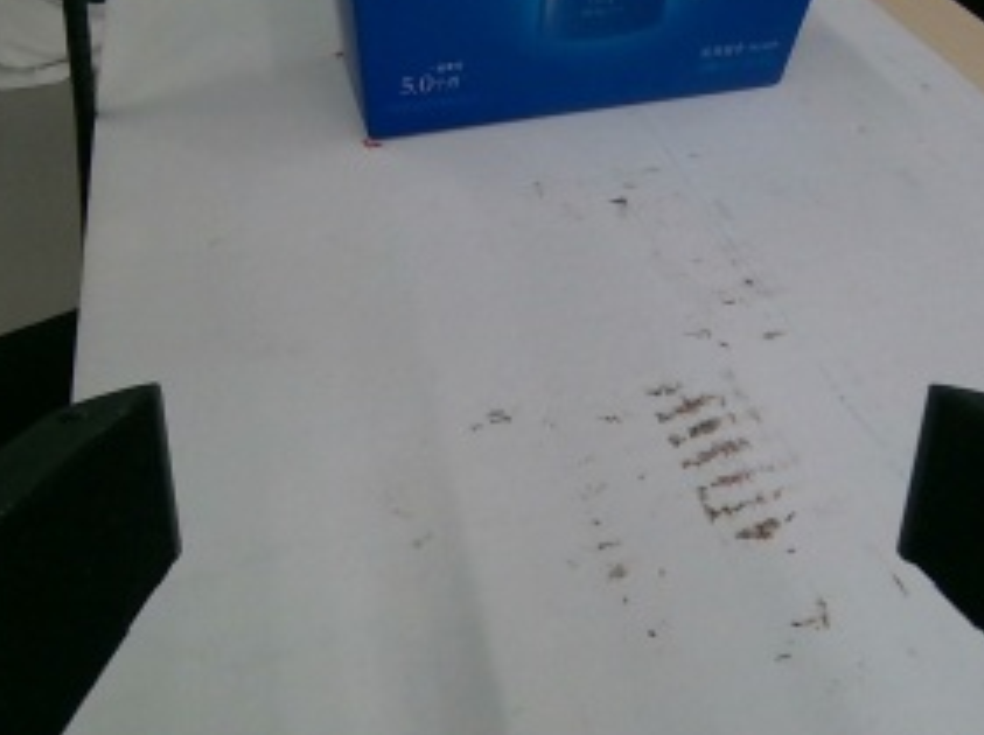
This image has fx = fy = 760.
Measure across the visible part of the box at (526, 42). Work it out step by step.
Real size: about 24.8 cm
Edges: (344, 42), (793, 42)
Apparent size = 793 - 344 = 449 px
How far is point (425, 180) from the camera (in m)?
0.39
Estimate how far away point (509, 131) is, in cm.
41.8
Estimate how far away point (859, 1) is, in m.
0.51
